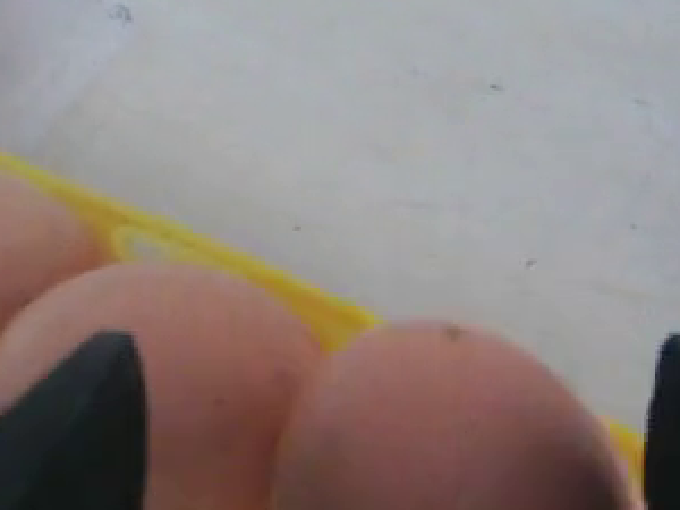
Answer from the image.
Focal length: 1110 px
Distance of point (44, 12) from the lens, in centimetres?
Approximately 25.5 cm.
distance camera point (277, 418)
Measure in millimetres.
Approximately 149 mm.
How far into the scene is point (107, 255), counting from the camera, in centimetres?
Approximately 18.5 cm.
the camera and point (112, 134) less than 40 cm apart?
Yes.
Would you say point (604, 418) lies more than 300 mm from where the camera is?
No.
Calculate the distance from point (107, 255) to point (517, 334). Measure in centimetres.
Approximately 7.4 cm.
